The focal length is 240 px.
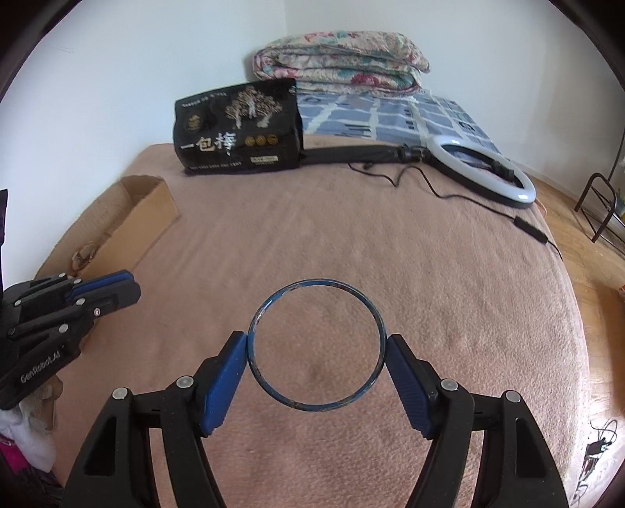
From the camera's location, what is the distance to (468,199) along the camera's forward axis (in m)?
0.303

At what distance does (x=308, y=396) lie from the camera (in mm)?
162

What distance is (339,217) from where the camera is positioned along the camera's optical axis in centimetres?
28.2

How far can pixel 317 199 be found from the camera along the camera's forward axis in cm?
30.6

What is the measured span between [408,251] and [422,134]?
0.470 metres

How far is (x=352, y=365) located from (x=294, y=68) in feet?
3.651

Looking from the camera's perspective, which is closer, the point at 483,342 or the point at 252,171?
the point at 483,342

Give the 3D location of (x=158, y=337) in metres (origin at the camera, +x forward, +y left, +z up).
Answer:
(0.193, 0.152, -0.065)

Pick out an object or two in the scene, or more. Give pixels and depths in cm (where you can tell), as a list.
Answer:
- pink blanket (430,274): 22.3 cm
- box (149,207): 24.7 cm
- thin blue bangle (318,280)

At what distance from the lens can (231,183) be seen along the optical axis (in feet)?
1.154

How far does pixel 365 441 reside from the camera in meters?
0.139

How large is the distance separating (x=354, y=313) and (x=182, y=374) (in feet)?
0.526

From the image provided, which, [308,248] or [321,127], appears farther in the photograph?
[321,127]

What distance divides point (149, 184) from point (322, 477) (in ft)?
1.358

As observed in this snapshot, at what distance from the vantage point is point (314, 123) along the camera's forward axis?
55.0 centimetres

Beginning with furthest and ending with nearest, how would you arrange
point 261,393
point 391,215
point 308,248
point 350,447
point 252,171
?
point 252,171 > point 391,215 > point 308,248 > point 261,393 > point 350,447

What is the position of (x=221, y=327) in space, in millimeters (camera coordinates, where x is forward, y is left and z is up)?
(200, 83, -50)

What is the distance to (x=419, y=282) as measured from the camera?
0.218 meters
